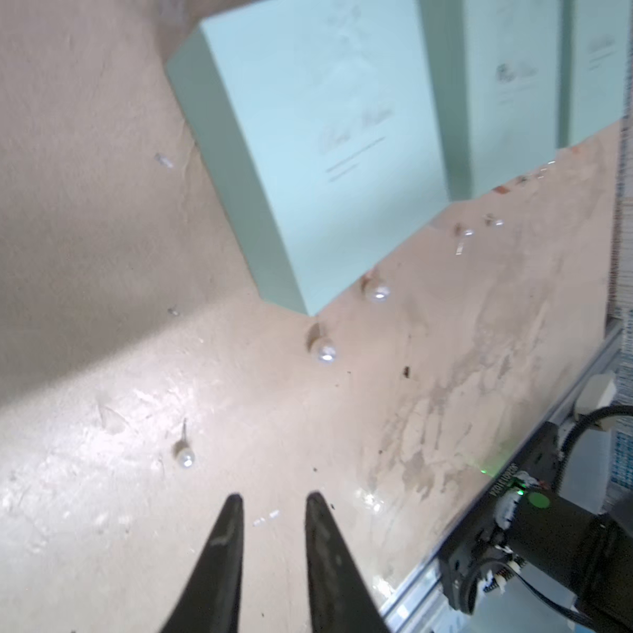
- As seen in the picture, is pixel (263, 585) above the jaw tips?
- No.
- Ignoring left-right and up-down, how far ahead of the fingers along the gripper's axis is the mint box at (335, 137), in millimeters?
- 70 millimeters.
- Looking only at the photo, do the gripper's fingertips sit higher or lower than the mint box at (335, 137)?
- Lower.
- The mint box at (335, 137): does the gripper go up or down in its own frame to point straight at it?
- Up.
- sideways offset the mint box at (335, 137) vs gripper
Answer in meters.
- Right: 0.020 meters.
